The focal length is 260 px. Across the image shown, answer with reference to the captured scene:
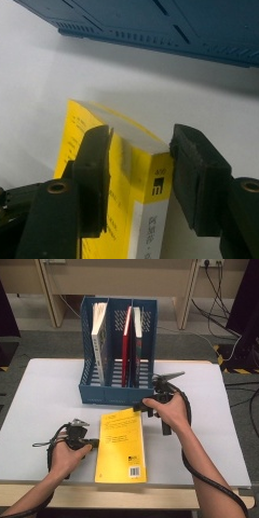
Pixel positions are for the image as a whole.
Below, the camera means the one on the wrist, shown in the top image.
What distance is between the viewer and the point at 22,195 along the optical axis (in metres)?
0.225

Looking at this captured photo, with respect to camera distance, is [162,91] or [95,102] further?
[95,102]

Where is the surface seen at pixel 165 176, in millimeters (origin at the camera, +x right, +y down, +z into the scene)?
(15, 20, 109)

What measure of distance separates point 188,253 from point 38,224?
147mm

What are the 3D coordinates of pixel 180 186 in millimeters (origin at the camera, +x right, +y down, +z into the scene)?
(19, 21, 96)

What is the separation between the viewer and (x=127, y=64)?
8.86 inches

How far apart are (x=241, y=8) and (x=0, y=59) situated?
0.330 m

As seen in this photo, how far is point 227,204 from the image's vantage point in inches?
2.87

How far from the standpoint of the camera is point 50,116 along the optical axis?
0.270 metres

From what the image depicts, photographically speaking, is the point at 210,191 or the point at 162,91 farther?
the point at 162,91

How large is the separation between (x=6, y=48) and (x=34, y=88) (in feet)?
0.323

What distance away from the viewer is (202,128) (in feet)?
0.595

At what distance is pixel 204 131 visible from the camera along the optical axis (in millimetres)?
180

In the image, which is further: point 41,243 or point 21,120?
point 21,120

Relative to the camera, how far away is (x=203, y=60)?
18.8cm

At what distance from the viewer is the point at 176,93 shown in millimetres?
196

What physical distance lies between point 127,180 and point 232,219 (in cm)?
5.6

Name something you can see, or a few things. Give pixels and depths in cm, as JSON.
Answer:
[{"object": "book", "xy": [145, 169], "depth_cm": 10.1}]
